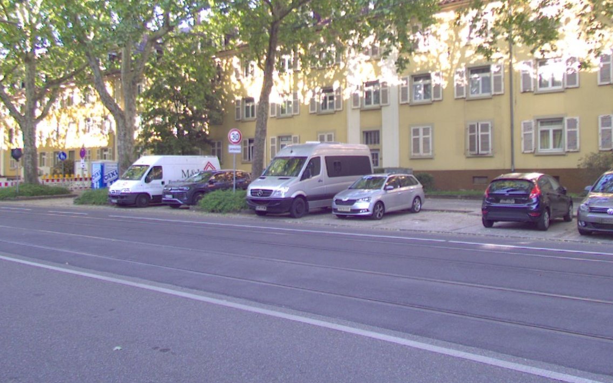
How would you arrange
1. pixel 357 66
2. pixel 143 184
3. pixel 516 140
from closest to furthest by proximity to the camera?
pixel 143 184, pixel 516 140, pixel 357 66

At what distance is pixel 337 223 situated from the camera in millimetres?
17114

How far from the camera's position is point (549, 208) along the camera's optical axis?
1416 centimetres

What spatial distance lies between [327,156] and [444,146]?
1160 cm

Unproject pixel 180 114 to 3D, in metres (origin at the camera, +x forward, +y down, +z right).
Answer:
(43.32, -6.03, -10.13)

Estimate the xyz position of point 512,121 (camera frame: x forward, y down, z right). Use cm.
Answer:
(2672, -337, 1030)

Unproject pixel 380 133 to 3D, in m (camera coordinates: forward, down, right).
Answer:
(31.53, -3.30, 4.36)

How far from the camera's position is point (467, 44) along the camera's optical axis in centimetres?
2806

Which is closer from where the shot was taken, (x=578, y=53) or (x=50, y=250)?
(x=50, y=250)

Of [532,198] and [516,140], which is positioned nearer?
[532,198]

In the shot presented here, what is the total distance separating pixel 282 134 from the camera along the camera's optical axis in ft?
120

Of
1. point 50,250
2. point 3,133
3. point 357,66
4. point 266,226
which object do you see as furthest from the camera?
point 3,133

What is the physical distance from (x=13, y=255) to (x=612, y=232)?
1237 cm

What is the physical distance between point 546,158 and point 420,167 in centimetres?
674

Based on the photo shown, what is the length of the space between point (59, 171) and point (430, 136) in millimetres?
35808

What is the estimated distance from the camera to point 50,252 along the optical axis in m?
10.2

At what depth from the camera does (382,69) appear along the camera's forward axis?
31.3 metres

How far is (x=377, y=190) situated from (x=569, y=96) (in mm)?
13108

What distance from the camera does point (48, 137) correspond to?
5657cm

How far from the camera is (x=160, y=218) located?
19274 millimetres

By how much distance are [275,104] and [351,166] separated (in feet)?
56.1

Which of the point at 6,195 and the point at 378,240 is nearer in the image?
the point at 378,240

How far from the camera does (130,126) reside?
2817 centimetres
